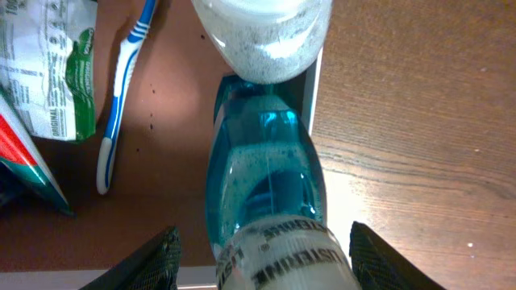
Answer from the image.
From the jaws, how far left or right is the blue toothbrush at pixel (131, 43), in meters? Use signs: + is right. -0.082
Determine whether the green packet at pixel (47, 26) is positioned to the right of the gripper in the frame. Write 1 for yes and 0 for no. 0
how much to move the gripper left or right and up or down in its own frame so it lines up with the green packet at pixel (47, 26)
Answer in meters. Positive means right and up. -0.113, 0.071
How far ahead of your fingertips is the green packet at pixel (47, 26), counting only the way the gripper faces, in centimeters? 8.1
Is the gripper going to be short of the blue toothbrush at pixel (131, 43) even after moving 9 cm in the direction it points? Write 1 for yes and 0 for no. 1
